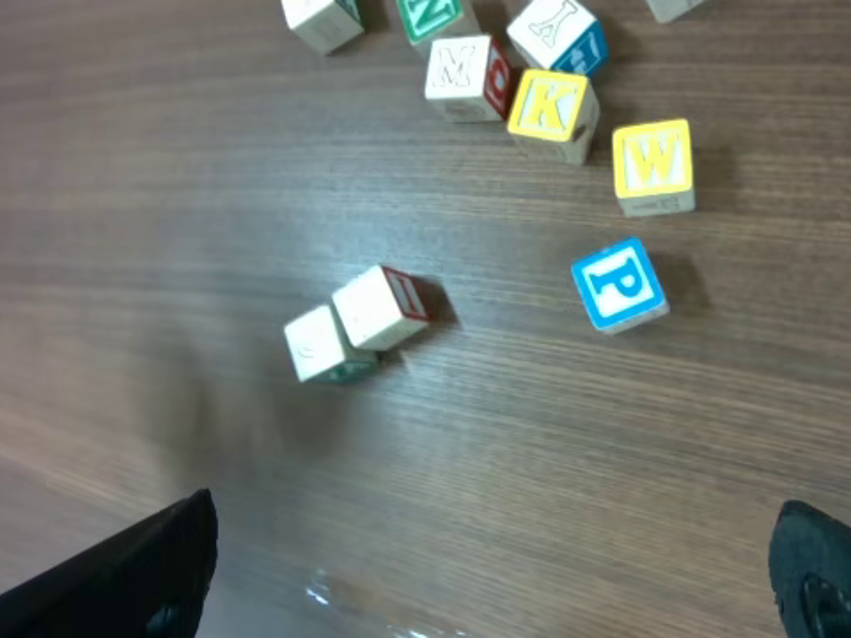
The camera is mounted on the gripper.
the yellow cube at (554, 121) lateral side relative to the gripper: Right
left-right and up-down from the tool axis to the top cube at (557, 36): Right 3 cm, up 8 cm
remaining gripper advance to the top cube at (557, 36): 21 cm
Up or down in image to aim the gripper at the yellow cube at (554, 121): Up
end effector approach distance the yellow cube at (554, 121): 19 cm
